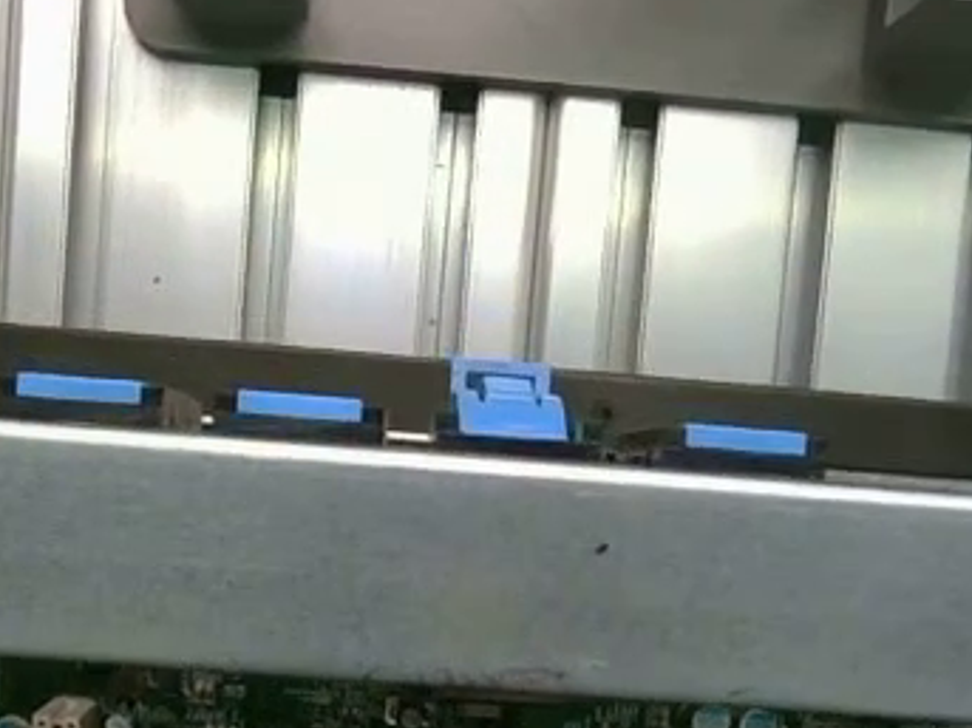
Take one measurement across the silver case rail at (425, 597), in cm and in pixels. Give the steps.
Actual size ≈ 1.6 cm
Endpoints: (420, 680), (435, 454)
Size in pixels = sqrt((435 - 420)^2 + (680 - 454)^2) = 226 px
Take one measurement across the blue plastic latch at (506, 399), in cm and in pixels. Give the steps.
Actual size ≈ 1.1 cm
Endpoints: (454, 399), (559, 399)
Size in pixels = 559 - 454 = 105 px
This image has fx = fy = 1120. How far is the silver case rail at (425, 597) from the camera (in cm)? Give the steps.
Depth = focal length * actual size / size in pixels = 1120 * 1.6 / 226 = 7.9 cm
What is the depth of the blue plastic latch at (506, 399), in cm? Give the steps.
Depth = focal length * actual size / size in pixels = 1120 * 1.1 / 105 = 11.7 cm
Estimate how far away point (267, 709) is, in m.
0.23
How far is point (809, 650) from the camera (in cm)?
8.1
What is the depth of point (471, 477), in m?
0.08
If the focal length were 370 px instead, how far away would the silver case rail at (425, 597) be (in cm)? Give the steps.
Depth = focal length * actual size / size in pixels = 370 * 1.6 / 226 = 2.6 cm
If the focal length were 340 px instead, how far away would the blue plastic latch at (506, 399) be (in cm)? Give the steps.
Depth = focal length * actual size / size in pixels = 340 * 1.1 / 105 = 3.6 cm
